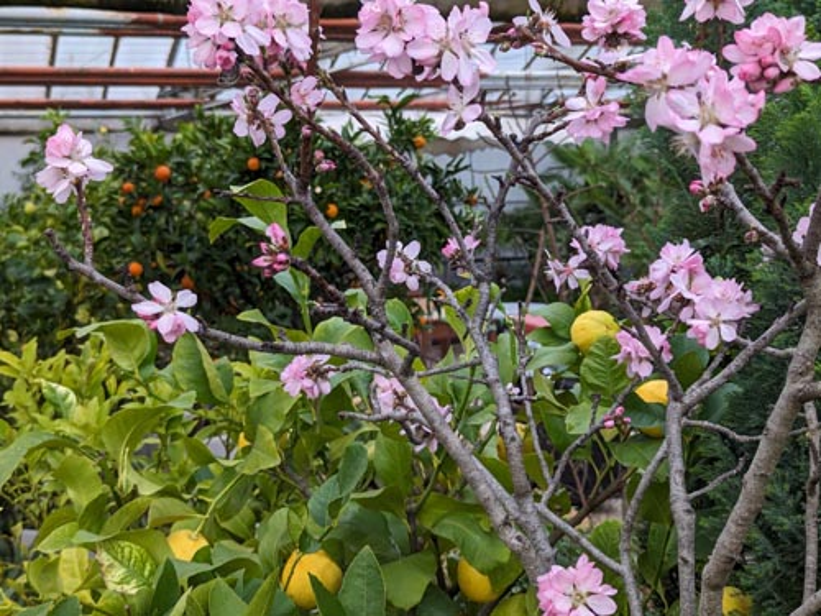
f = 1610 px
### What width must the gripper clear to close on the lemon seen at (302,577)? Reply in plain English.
0.2 feet

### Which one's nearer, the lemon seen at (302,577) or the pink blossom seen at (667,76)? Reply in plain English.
The pink blossom, it seems.

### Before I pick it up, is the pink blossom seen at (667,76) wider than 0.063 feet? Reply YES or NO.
YES

